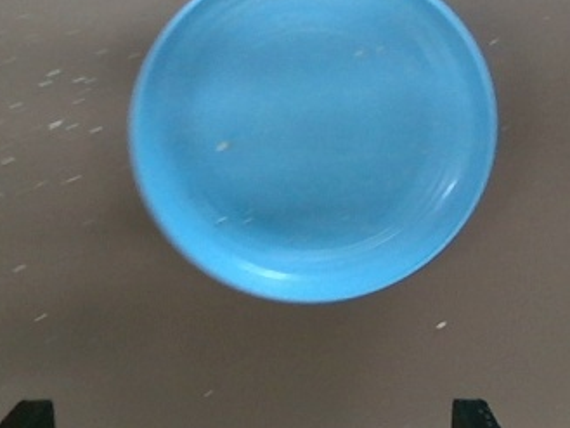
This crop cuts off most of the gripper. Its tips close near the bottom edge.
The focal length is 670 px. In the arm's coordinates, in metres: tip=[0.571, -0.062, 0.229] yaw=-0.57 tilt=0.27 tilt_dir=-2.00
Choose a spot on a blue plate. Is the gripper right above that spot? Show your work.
Blue plate: at (312, 125)
Going straight down, the gripper lands at: (263, 126)
Error right in the image ≈ 0.029 m
Error up in the image ≈ -0.001 m
Image right, in the arm's axes = (cos(yaw), sin(yaw)) = (cos(-0.57), sin(-0.57)) = (0.842, -0.540)
Image up, in the arm's axes = (-sin(yaw), cos(yaw)) = (0.540, 0.842)
Move = error right · image right + error up · image up = 0.029 · (0.842, -0.540) + (-0.001) · (0.540, 0.842) = (0.024, -0.017) m
Target = tip + move = (0.571, -0.062) + (0.024, -0.017) = (0.595, -0.079) m
Distance to move = √(0.024² + (-0.017)²) = 0.029 m
Lined up (within 0.02 m)? 0.029 ≥ 0.02, so no
